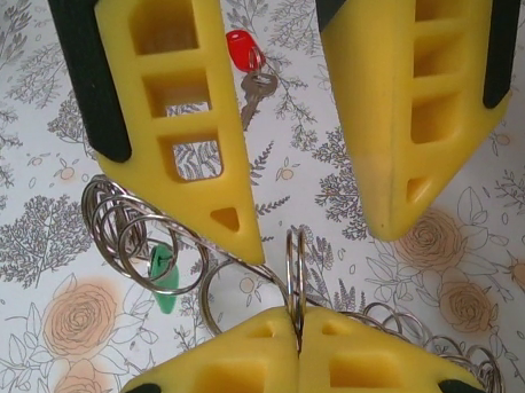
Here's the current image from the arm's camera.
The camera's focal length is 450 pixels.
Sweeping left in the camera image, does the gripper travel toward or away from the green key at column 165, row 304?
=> toward
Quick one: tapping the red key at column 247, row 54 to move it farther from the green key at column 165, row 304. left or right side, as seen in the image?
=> left
